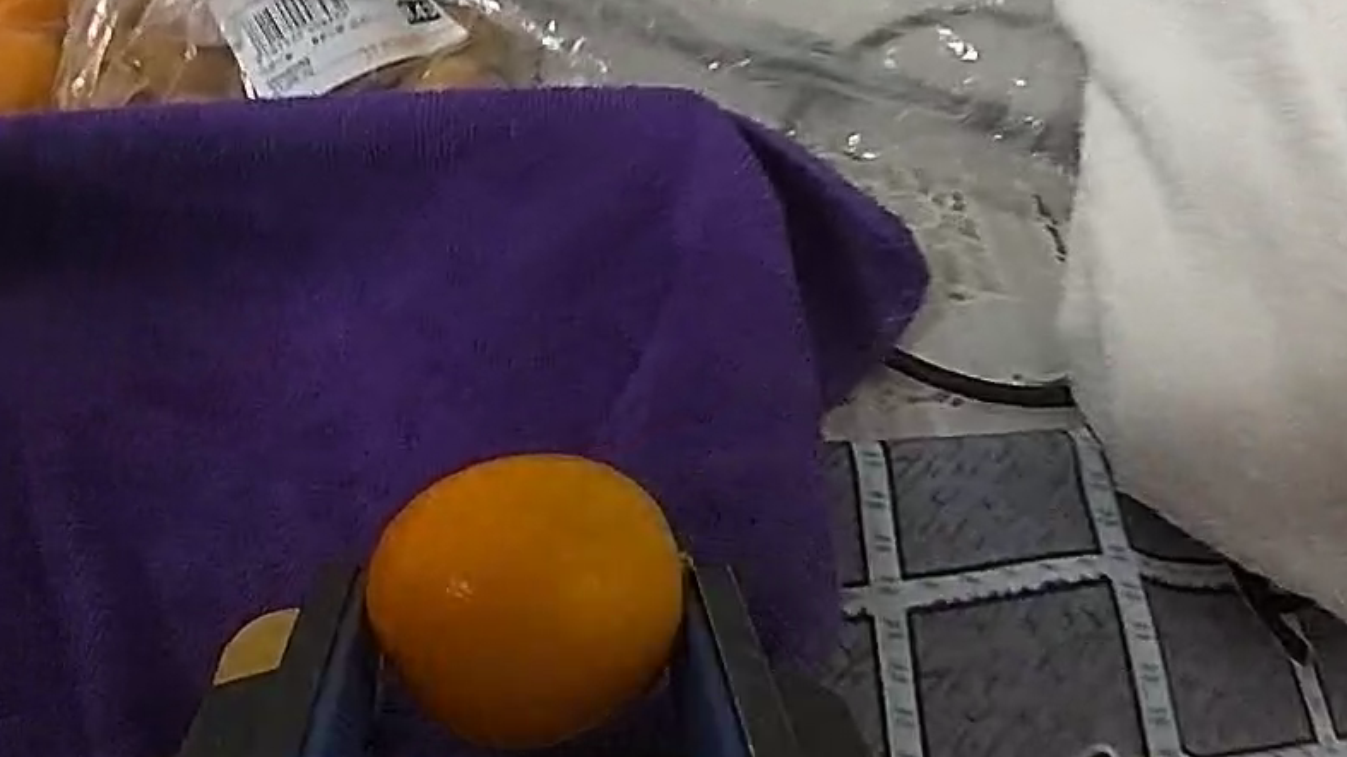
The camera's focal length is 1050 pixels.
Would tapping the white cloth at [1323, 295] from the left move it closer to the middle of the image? no
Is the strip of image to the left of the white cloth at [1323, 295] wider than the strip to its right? yes
